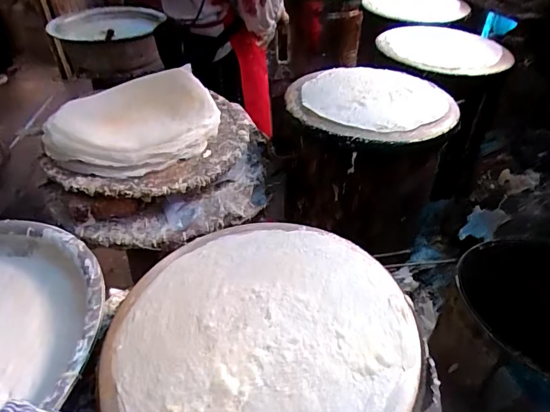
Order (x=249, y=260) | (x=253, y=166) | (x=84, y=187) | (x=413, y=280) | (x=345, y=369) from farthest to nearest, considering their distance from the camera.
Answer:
(x=413, y=280), (x=253, y=166), (x=84, y=187), (x=249, y=260), (x=345, y=369)

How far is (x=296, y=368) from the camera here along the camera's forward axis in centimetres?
45.7

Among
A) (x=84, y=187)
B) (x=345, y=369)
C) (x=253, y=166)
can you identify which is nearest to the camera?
(x=345, y=369)

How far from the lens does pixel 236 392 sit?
44.1 cm

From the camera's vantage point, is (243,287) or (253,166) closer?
(243,287)

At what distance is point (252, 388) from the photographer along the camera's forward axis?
44.4 centimetres

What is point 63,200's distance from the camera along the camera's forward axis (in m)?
0.901

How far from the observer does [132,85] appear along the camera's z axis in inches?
40.65

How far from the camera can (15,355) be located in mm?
672

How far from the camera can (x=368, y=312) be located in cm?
51.1

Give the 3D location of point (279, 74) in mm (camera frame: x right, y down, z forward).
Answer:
(22, -705, 2208)

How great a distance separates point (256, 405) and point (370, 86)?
764 millimetres

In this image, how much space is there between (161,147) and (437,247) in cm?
84.4

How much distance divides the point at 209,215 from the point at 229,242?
226 millimetres

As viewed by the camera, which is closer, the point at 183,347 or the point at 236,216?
the point at 183,347

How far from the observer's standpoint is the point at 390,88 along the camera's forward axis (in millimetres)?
971

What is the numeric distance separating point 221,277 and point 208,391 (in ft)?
0.514

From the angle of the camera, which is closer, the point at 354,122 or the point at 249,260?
the point at 249,260

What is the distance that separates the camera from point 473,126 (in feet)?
4.280

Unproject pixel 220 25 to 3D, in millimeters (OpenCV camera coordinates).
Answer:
(-158, -526, 1205)

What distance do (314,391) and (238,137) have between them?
625 millimetres

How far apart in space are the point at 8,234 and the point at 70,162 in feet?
0.571

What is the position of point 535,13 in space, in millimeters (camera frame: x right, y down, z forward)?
(947, -701, 1504)
